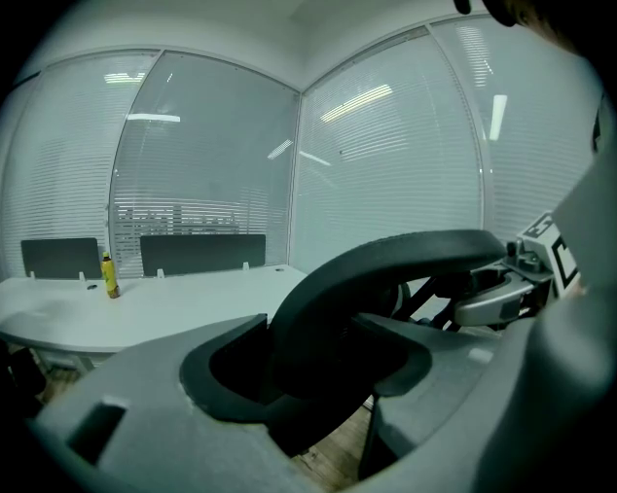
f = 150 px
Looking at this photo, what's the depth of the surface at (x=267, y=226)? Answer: around 1.118 meters
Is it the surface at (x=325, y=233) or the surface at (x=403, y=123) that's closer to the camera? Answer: the surface at (x=403, y=123)
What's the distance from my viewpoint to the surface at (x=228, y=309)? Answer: around 0.549 meters
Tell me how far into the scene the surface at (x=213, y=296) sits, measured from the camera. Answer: around 0.624 meters
